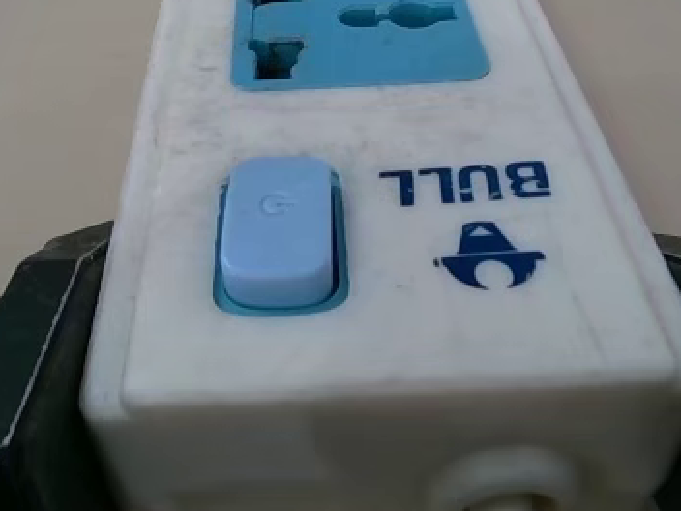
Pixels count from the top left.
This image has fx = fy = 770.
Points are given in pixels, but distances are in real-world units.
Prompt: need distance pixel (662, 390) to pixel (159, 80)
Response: around 2.6 inches

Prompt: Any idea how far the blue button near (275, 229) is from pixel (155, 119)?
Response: around 1.1 inches

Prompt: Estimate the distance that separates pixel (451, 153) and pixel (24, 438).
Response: around 2.0 inches

